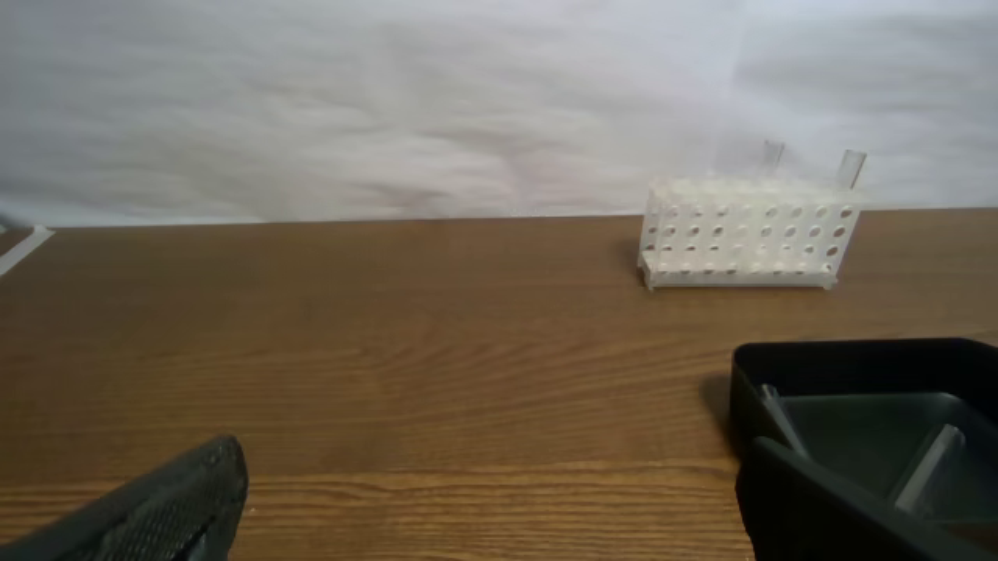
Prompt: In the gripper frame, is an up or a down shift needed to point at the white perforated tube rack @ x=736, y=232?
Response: down

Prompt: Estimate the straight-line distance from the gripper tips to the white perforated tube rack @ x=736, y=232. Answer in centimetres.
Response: 43.6

